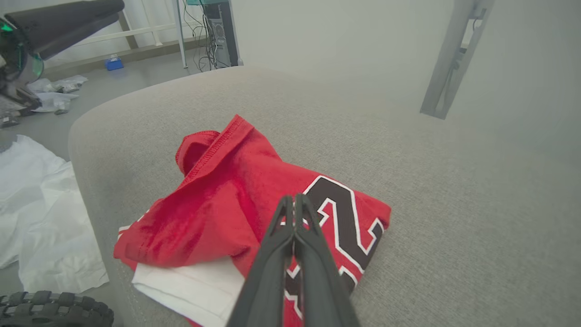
Q: At what distance from the camera does the garment near <218, 204> appear in centimetres?
A: approximately 17.4 centimetres
Q: 8.5 centimetres: is the printed number near <338, 204> farther than that from the camera?
A: yes
Q: Is the spot at pixel <516, 104> more in the foreground than the spot at pixel <162, 211>?
A: no
Q: Depth to the spot at pixel <370, 276>, please. Give it in centimetres.
A: approximately 16.3 centimetres
Q: What's farther from the viewpoint: the spot at pixel <441, 178> or the spot at pixel <244, 209>?
A: the spot at pixel <441, 178>
Q: is the spot at pixel <426, 88> closer than 42 centimetres to the camera
A: no
